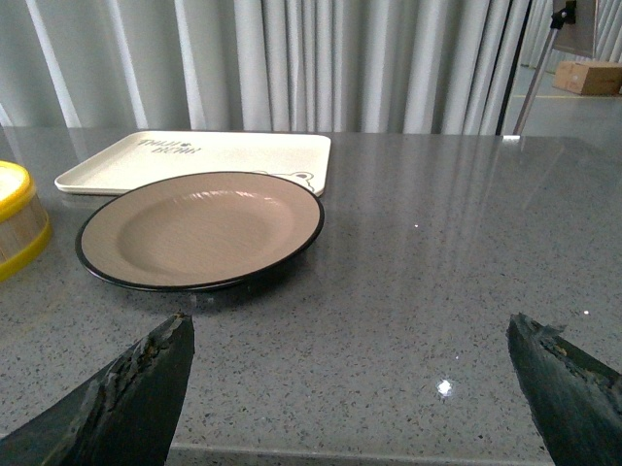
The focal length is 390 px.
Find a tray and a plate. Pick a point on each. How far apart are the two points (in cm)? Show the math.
Tray: pixel (146, 157), depth ≈ 65.2 cm
Plate: pixel (201, 230), depth ≈ 39.7 cm
Difference in the image plane ≈ 21.1 cm
Depth difference = 65.2 − 39.7 = 25.5 cm
Distance = √(difference in the image plane² + depth difference²) = √(21.1² + 25.5²) = 33.1 cm
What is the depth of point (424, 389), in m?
0.258
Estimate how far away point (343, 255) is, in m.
0.401
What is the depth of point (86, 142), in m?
0.742
